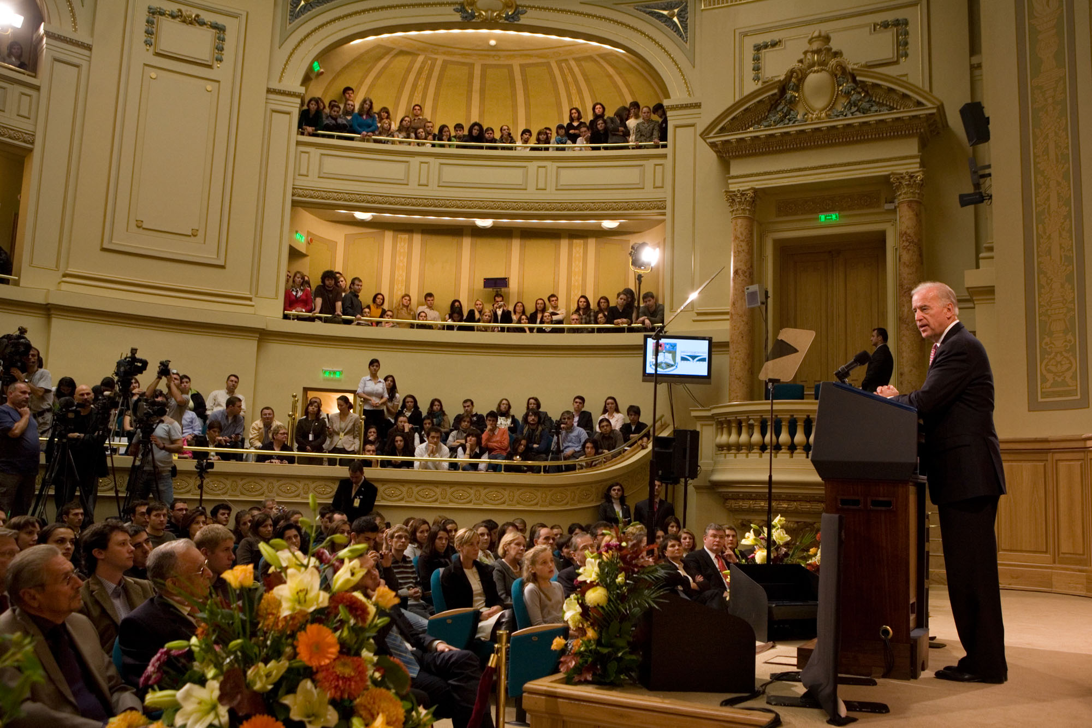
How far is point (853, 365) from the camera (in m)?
4.680
